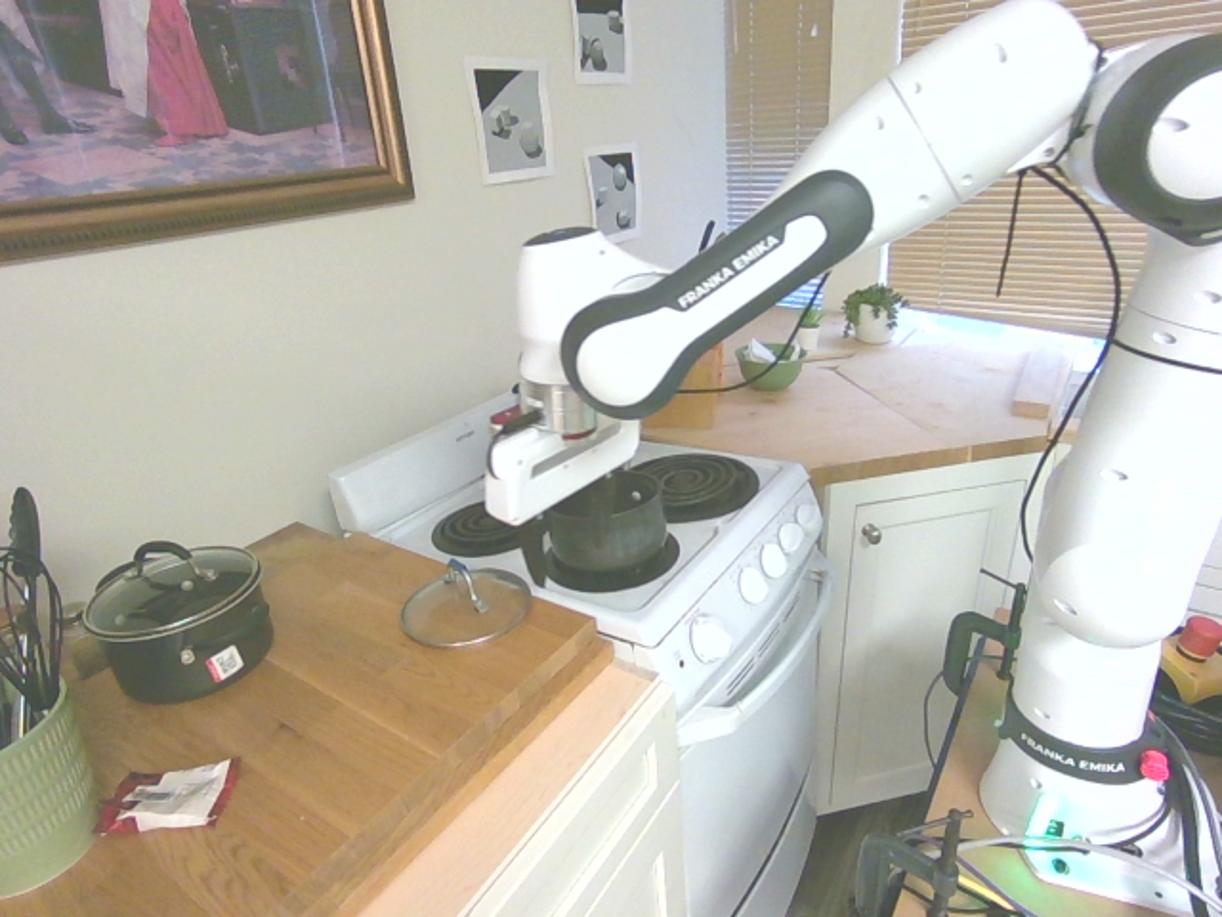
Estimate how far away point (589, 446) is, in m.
0.776
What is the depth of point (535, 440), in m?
0.709
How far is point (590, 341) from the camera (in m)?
0.581
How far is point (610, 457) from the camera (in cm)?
80.7
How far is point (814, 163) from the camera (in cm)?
54.5
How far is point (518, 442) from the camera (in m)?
0.701
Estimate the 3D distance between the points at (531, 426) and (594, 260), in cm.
16.5
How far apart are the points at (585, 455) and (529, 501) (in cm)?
8.3
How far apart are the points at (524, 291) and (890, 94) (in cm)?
32.6
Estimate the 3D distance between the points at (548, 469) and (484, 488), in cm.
6.5
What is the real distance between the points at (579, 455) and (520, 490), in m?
0.083
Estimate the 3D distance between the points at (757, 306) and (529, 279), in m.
0.214
